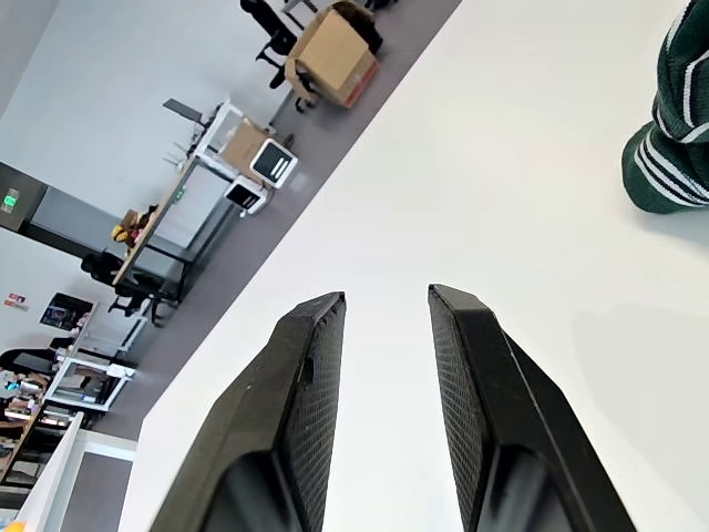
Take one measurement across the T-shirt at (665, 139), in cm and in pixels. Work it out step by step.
Physical size ≈ 8.2 cm
Opposite edges: (665, 37), (665, 213)
Apparent size = 213 − 37 = 176 px
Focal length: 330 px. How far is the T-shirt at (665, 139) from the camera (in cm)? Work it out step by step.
Depth = focal length × physical size / apparent size = 330 × 8.2 / 176 = 15.4 cm
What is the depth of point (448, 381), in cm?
7.5
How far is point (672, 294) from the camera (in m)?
0.160
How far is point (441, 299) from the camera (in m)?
0.083
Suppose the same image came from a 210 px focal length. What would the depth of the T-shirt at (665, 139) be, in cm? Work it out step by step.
Depth = focal length × physical size / apparent size = 210 × 8.2 / 176 = 9.8 cm
